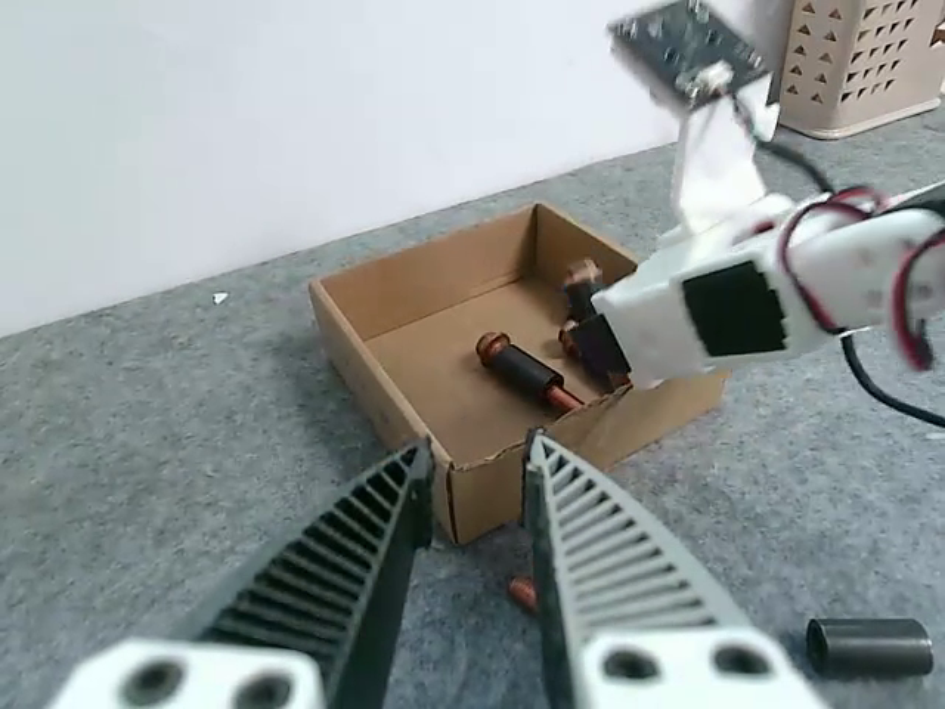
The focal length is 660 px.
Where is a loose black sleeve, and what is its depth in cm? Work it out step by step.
Location: (871, 644)
Opposite edges: (870, 619), (870, 677)
Size in the image = 677 - 619 = 58 px
Physical size ≈ 1.9 cm
Depth = focal length · physical size / size in the image = 660 · 1.9 / 58 = 21.6 cm
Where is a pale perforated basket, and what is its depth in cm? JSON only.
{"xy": [866, 61], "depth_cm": 53.6}
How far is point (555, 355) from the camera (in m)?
0.372
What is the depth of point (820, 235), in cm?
16.6
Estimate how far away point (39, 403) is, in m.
0.376
